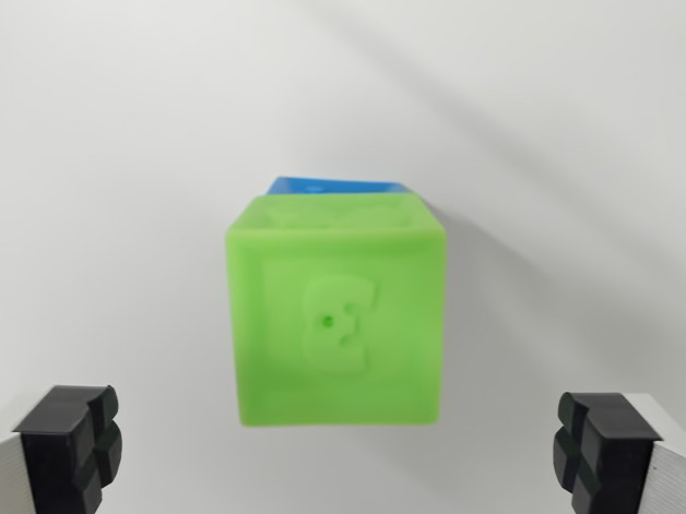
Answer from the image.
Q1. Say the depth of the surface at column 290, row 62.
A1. 21.8 centimetres

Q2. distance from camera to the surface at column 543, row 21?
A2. 21.3 centimetres

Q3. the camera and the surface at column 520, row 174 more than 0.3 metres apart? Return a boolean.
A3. false

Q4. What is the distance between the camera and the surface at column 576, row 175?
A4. 22.9 centimetres

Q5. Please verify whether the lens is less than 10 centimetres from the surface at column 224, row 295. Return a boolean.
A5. false

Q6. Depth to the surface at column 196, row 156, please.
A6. 22.9 centimetres

